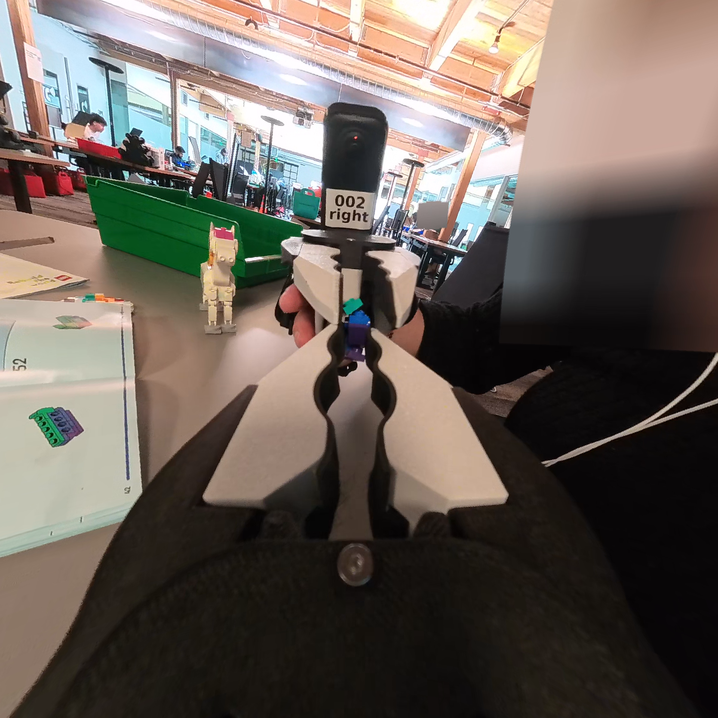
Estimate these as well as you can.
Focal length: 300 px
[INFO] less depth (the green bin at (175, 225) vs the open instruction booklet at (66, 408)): the open instruction booklet
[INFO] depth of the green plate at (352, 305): 5.2 in
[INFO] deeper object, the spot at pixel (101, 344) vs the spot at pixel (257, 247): the spot at pixel (257, 247)
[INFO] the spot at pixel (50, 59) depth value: 182.0 in
